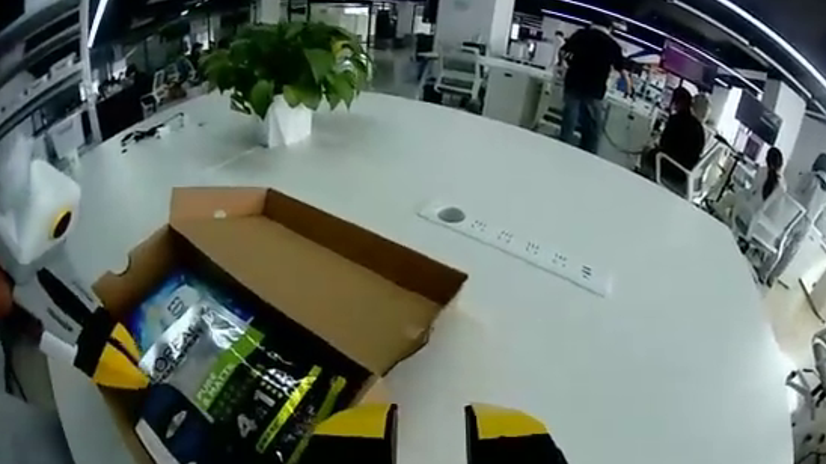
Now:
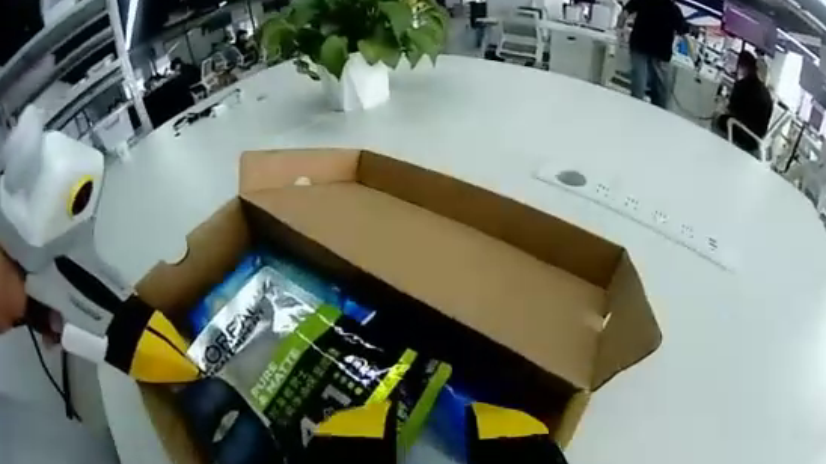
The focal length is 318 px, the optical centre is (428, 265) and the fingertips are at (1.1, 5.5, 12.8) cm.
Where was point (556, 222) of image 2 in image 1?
[410, 253]
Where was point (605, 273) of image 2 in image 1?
[445, 294]
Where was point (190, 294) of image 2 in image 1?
[131, 299]
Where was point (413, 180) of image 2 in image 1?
[306, 216]
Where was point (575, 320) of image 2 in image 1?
[398, 330]
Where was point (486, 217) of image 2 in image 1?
[356, 249]
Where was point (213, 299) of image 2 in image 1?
[148, 305]
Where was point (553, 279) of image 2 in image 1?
[395, 299]
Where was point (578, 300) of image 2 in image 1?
[412, 316]
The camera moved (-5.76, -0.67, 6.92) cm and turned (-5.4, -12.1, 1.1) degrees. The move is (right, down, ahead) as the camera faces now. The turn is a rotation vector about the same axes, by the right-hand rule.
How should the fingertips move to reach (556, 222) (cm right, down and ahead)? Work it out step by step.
In image 1: (410, 253)
Lens distortion: too large to triangulate
Estimated depth ≈ 25.0 cm
Right of the camera ≈ 10.8 cm
Down from the camera ≈ -3.6 cm
From the fingertips = (right, down, depth) - fingertips = (10.8, -3.6, 25.0) - (1.1, 5.5, 12.8) = (9.7, -9.1, 12.2) cm
Between the fingers? no
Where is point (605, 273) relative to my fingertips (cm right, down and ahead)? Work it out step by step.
In image 1: (445, 294)
Lens distortion: too large to triangulate
Estimated depth ≈ 23.6 cm
Right of the camera ≈ 14.7 cm
Down from the camera ≈ 0.7 cm
From the fingertips = (right, down, depth) - fingertips = (14.7, 0.7, 23.6) - (1.1, 5.5, 12.8) = (13.6, -4.8, 10.8) cm
Between the fingers? no
